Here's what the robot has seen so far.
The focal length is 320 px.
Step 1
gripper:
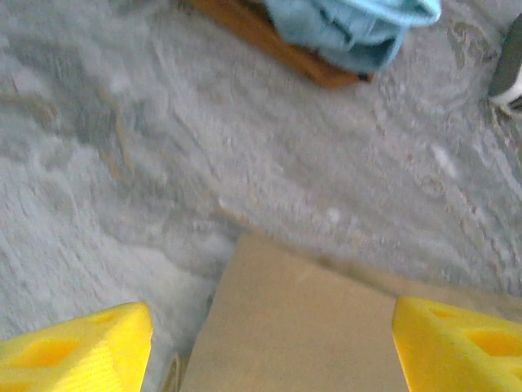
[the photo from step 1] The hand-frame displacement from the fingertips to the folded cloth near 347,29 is 4.8 cm right, 8.0 cm up and 15.5 cm forward.
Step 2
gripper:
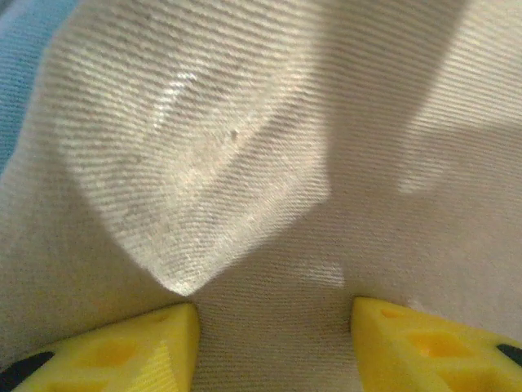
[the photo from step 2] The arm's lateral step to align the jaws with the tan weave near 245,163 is 0.6 cm left.
